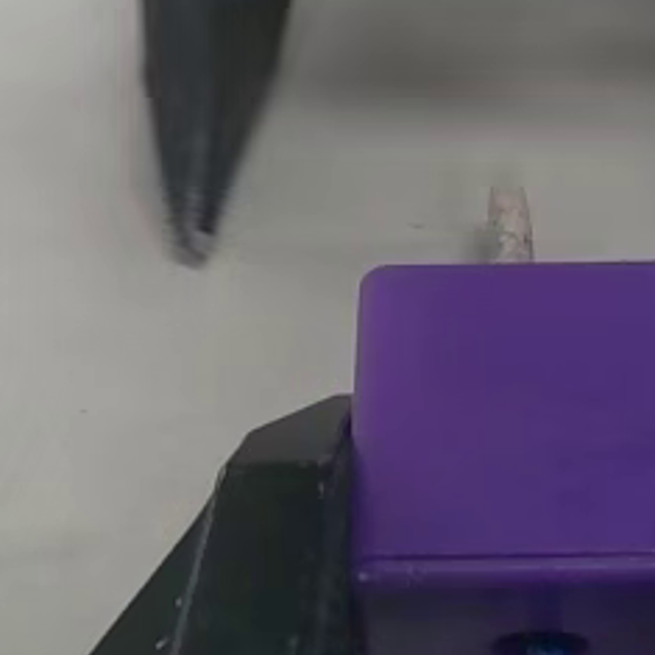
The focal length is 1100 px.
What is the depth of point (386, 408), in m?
0.09
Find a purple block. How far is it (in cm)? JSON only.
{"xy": [544, 489], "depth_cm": 8.1}
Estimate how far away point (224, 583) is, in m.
0.07
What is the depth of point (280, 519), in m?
0.07
